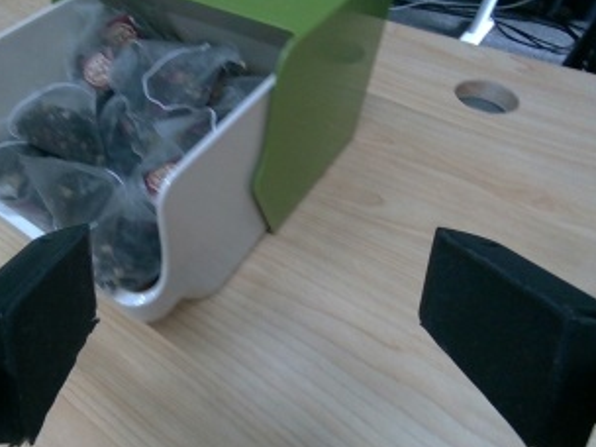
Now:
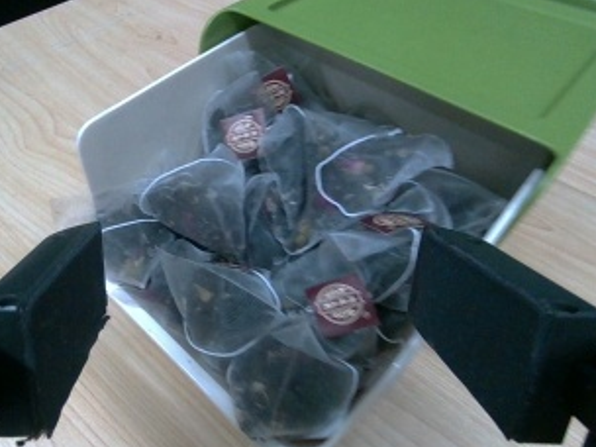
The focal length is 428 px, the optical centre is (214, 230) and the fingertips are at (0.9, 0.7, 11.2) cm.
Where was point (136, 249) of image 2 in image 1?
[9, 167]
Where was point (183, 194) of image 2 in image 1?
[41, 114]
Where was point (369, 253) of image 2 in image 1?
[177, 131]
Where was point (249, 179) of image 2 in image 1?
[103, 103]
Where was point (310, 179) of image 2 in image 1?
[146, 93]
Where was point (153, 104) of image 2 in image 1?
[16, 50]
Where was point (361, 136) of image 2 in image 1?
[178, 51]
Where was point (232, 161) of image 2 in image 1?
[83, 87]
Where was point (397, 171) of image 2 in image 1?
[206, 76]
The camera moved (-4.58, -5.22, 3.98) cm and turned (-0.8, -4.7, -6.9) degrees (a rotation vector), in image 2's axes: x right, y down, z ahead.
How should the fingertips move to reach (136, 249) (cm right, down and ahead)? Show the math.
Match in image 1: (9, 167)
Lens distortion: small
Without the rotation = (9, 167) rotated by (0.8, 4.7, 6.9) degrees = (59, 142)
Disparity in y = 142 - 249 = -107 px
Pixels from centre = 142 - 230 = -88 px
Depth = (focal length * move down - pixels from centre * move ahead) / disparity = (428 * (-5.22) - (-88) * 3.98) / (-107) = (-2234.16 - (-350.24)) / (-107) = -1883.92 / (-107) = 17.6 cm
Right of the camera = (x - centre x) * depth / focal length = (136 - 214) * 17.6 / 428 = -3.2 cm
Down from the camera = (y - centre y) * depth / focal length = (249 - 230) * 17.6 / 428 = 0.8 cm
Offset = (right, down, depth) - fingertips = (-3.2, 0.8, 17.6) - (0.9, 0.7, 11.2) = (-4.1, 0.1, 6.4) cm
Between the fingers? no
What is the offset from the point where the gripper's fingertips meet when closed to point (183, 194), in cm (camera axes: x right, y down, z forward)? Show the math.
Match in image 1: (41, 114)
Lens distortion: small
Without the rotation = (41, 114) rotated by (0.8, 4.7, 6.9) degrees = (95, 93)
Disparity in y = 93 - 194 = -101 px
Pixels from centre = 93 - 230 = -137 px
Depth = (focal length * move down - pixels from centre * move ahead) / disparity = (428 * (-5.22) - (-137) * 3.98) / (-101) = (-2234.16 - (-545.26)) / (-101) = -1688.9 / (-101) = 16.7 cm
Right of the camera = (x - centre x) * depth / focal length = (183 - 214) * 16.7 / 428 = -1.2 cm
Down from the camera = (y - centre y) * depth / focal length = (194 - 230) * 16.7 / 428 = -1.4 cm
Offset = (right, down, depth) - fingertips = (-1.2, -1.4, 16.7) - (0.9, 0.7, 11.2) = (-2.1, -2.1, 5.5) cm
Between the fingers? no
